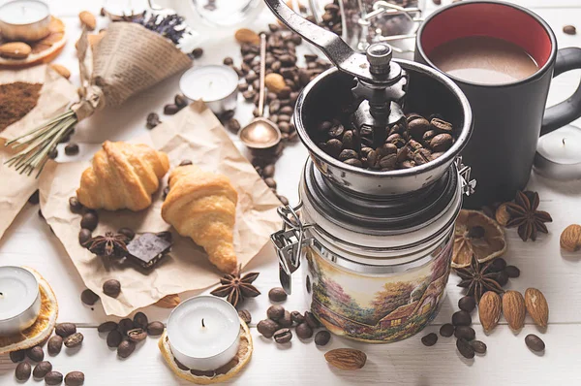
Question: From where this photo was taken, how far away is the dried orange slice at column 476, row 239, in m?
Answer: It's roughly 0.698 metres from the lens.

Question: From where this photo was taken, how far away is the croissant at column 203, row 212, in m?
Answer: It's roughly 0.692 metres from the lens.

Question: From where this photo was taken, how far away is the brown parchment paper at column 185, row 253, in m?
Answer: It's roughly 0.698 metres from the lens.

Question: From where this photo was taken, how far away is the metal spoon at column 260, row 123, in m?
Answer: It's roughly 0.763 metres from the lens.

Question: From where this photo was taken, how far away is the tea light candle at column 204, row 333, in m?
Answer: It's roughly 0.644 metres from the lens.

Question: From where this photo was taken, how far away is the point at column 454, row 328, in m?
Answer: It's roughly 0.658 metres from the lens.

